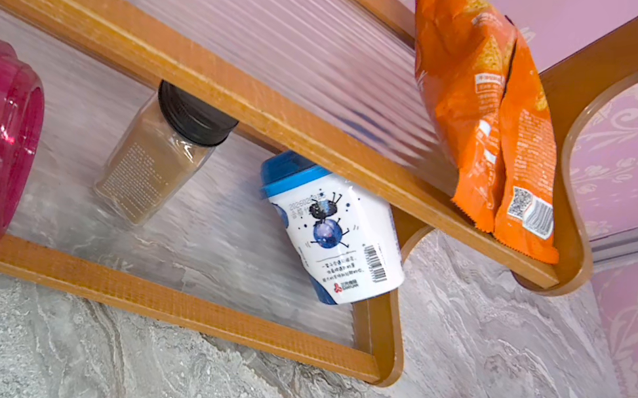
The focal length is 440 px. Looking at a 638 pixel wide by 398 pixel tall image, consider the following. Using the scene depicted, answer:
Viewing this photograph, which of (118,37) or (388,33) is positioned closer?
(118,37)

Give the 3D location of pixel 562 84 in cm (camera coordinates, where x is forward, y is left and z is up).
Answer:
(36.1, -15.3, 6.9)

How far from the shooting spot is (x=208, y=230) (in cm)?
33.5

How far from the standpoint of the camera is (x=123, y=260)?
274 millimetres

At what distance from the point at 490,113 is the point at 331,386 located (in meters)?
0.23

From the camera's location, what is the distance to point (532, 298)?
2.244 feet

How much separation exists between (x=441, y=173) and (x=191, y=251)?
0.557 feet

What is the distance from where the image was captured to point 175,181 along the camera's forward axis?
234mm

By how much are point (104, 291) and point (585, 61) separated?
0.34m

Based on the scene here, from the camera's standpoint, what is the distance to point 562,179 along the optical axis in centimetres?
34.0

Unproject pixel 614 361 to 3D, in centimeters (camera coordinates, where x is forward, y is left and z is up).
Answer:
(84.3, -44.3, -24.7)

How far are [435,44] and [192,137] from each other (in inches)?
5.95

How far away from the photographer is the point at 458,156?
23.8cm

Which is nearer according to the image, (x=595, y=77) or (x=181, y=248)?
(x=181, y=248)

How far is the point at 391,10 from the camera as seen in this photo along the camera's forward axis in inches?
12.21

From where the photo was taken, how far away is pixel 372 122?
0.25 meters

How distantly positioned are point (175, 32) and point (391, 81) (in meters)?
0.15

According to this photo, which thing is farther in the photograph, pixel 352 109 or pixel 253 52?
pixel 352 109

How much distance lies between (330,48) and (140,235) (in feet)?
0.54

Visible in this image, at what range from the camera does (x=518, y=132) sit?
0.30 m

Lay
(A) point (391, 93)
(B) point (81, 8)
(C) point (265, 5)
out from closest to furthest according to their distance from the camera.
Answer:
(B) point (81, 8), (C) point (265, 5), (A) point (391, 93)

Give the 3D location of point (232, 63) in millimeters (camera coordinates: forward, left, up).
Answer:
(190, 38, 54)

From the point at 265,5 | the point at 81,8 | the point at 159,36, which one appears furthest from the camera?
the point at 265,5
